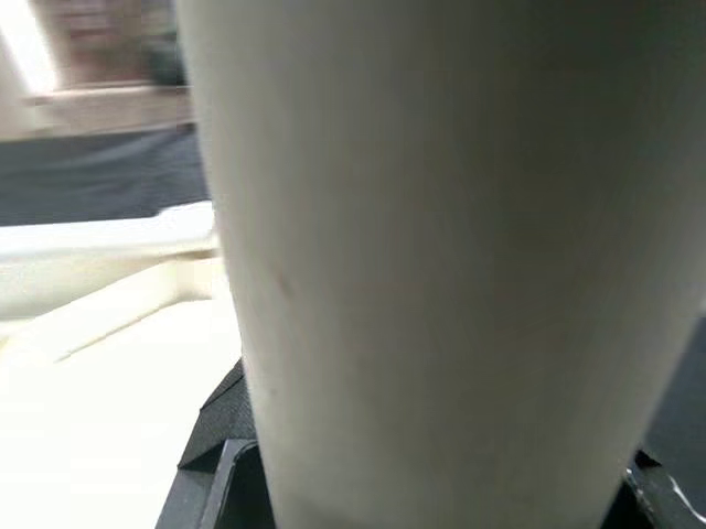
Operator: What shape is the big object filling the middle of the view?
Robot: It looks like a rounded column that narrows toward the bottom of the photo.
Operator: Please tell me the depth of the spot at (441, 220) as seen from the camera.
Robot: 0.044 m
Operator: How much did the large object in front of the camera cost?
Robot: Can't tell from the photo.
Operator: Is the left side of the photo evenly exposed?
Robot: No, the lower left is so bright that much of its detail is washed out.
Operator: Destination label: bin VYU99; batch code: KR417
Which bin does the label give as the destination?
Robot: Bin VYU99
